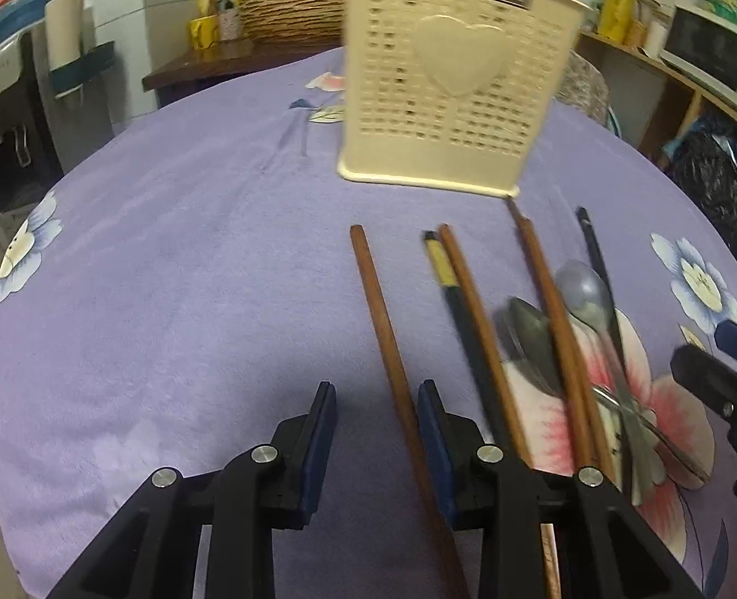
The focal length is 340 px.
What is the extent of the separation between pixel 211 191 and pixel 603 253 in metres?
0.280

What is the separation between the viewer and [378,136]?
19.9 centimetres

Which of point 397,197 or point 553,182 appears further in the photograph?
point 553,182

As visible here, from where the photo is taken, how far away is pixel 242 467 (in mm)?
69

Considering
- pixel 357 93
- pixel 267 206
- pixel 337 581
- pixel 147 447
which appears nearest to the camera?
pixel 337 581

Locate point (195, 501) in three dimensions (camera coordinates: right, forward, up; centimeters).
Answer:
(-4.1, 6.2, -4.7)

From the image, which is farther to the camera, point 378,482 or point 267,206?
point 267,206

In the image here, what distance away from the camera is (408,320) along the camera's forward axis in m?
0.155

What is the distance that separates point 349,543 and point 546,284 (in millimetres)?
154

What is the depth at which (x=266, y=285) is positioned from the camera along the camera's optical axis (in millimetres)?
161

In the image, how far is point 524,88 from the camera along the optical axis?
0.525 feet

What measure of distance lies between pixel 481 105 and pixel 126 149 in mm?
320

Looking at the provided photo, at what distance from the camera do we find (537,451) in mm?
118

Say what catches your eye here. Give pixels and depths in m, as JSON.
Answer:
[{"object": "cream perforated utensil holder", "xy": [452, 98], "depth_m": 0.172}]

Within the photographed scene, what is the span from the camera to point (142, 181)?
0.216 m

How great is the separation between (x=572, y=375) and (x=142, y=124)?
0.454 metres

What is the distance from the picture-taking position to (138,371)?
0.411 ft

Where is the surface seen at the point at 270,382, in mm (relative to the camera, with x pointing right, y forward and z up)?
(-39, 130, -33)
